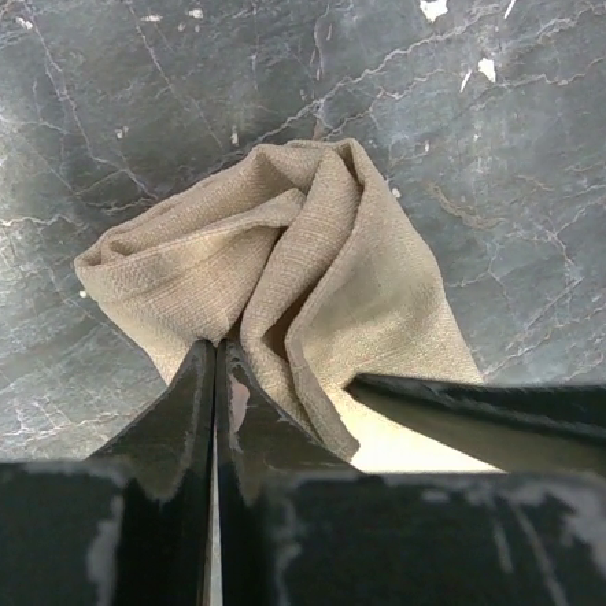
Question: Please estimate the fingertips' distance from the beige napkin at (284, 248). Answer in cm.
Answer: Around 3.1 cm

